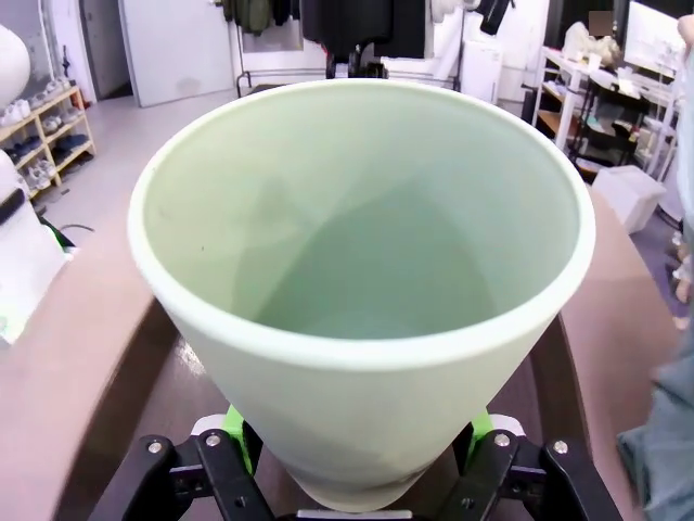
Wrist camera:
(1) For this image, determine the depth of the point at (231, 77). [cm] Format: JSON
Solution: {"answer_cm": 352.7}
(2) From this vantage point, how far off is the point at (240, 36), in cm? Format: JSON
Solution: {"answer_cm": 318.3}
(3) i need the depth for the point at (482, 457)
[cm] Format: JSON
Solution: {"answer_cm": 8.8}
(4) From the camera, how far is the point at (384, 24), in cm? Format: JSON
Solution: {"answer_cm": 21.0}
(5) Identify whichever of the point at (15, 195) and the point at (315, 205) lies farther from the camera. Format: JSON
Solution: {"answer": "point at (15, 195)"}
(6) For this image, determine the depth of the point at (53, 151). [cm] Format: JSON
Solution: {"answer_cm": 241.5}
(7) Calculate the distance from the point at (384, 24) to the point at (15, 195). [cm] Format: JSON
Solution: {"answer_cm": 46.5}
